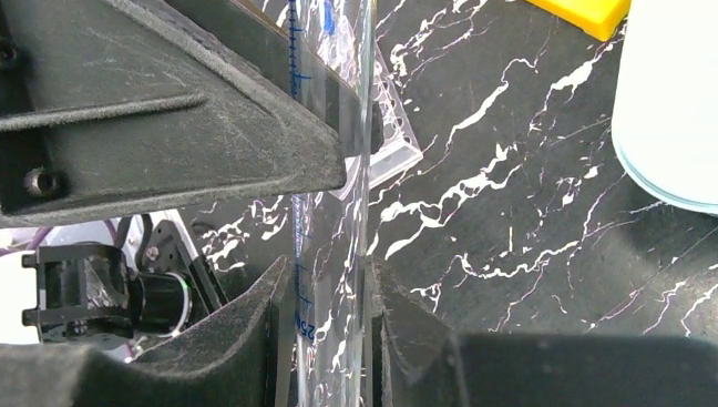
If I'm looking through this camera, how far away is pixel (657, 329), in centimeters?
27.2 cm
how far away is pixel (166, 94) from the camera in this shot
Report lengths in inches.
4.2 in
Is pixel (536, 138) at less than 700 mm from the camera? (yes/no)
yes
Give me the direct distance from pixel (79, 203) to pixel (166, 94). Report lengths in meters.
0.035 m
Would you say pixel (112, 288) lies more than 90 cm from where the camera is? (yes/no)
no
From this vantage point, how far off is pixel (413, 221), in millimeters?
371 mm
